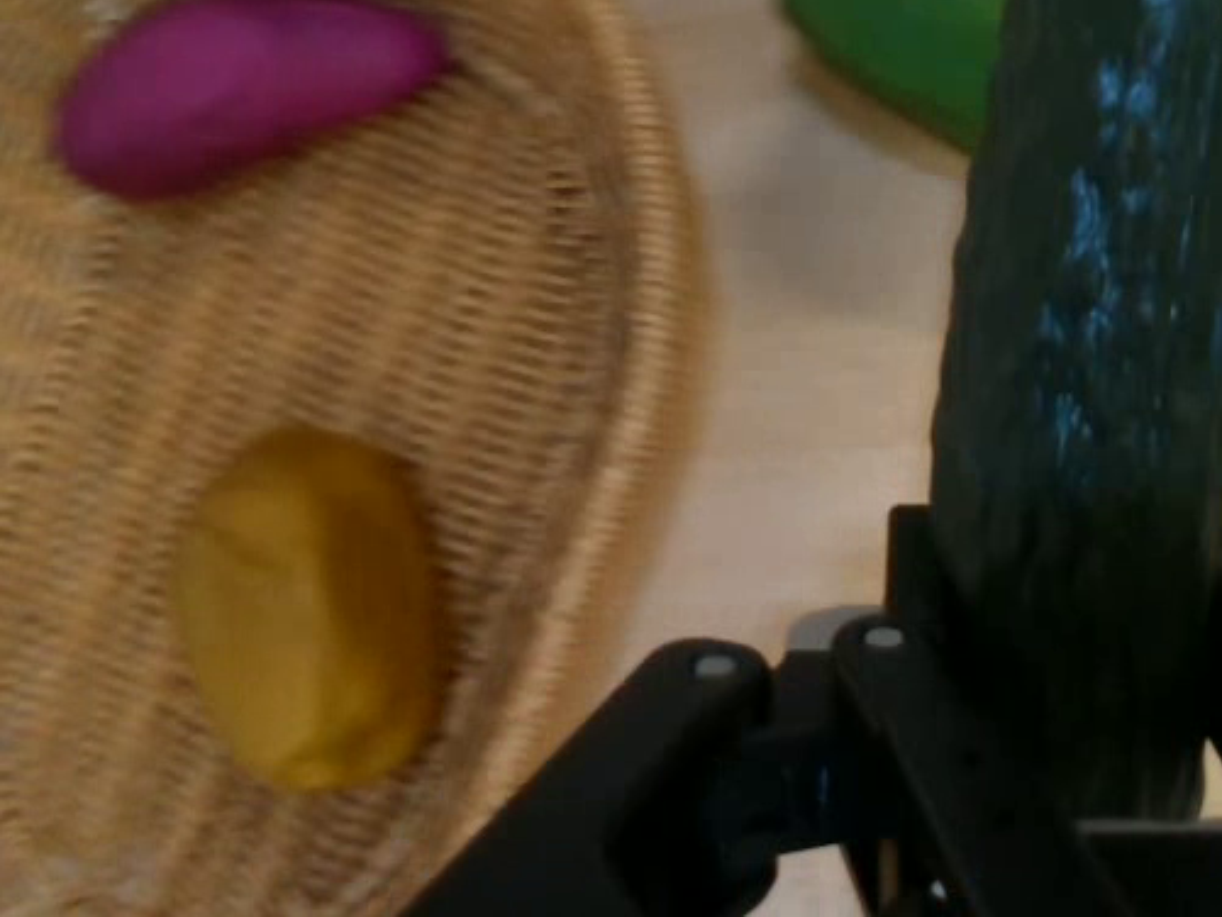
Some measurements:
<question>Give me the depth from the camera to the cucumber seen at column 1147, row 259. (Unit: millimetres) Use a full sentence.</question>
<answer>In camera coordinates, the cucumber seen at column 1147, row 259 has a depth of 141 mm.</answer>
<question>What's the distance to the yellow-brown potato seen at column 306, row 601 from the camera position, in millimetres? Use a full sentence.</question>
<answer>Looking through the camera, the yellow-brown potato seen at column 306, row 601 is about 369 mm away.</answer>
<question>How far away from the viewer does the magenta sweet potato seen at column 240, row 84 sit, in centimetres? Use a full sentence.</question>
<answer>From the viewpoint of this photo, the magenta sweet potato seen at column 240, row 84 is 38.6 cm away.</answer>
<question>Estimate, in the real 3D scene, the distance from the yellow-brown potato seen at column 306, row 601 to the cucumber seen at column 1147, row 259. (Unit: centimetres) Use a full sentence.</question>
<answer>Between the yellow-brown potato seen at column 306, row 601 and the cucumber seen at column 1147, row 259, the distance is 28.5 cm.</answer>
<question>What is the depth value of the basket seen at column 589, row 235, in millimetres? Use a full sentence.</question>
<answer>The estimated depth of the basket seen at column 589, row 235 from the camera is 405 mm.</answer>
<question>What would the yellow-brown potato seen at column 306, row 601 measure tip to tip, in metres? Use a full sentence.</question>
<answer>In the real world, the longest dimension of the yellow-brown potato seen at column 306, row 601 is about 0.098 m.</answer>
